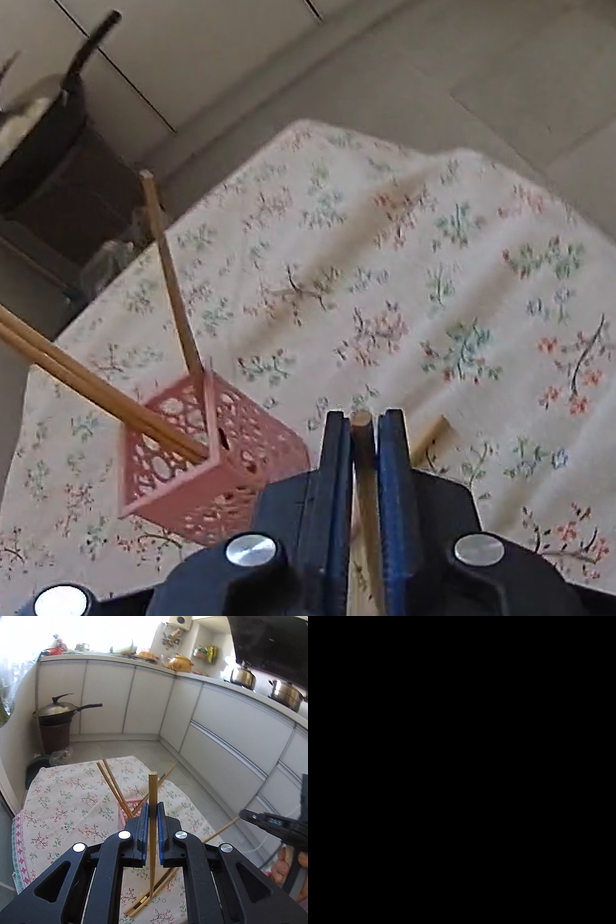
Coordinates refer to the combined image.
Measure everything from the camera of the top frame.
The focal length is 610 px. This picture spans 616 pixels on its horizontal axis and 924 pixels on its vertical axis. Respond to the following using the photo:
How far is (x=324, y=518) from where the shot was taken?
8.7 centimetres

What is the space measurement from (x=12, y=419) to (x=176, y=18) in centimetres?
84.7

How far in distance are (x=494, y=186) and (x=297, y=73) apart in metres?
1.003

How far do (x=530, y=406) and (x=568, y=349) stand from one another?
0.041 metres

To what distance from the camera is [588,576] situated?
0.846ft

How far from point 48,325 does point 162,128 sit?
0.502m

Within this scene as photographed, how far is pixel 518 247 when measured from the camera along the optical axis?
0.388 metres

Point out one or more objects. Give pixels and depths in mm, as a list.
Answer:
- floral tablecloth (476, 322): 381 mm
- pink perforated holder (218, 466): 300 mm

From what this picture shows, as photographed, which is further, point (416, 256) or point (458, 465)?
point (416, 256)

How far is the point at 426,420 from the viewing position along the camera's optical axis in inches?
14.26

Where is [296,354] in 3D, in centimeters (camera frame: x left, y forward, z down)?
(0.9, 45.9, 3.5)

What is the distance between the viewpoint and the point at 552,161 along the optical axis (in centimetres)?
77.7

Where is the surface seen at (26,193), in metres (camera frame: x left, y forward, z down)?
(0.511, 1.003, -0.199)

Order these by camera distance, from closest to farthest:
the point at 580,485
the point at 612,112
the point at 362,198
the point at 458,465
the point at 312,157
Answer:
the point at 580,485 → the point at 458,465 → the point at 362,198 → the point at 312,157 → the point at 612,112

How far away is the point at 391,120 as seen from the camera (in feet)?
3.437

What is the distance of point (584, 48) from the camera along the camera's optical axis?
0.867 meters

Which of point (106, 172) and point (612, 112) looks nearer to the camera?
point (612, 112)

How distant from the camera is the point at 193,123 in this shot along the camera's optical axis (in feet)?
4.378
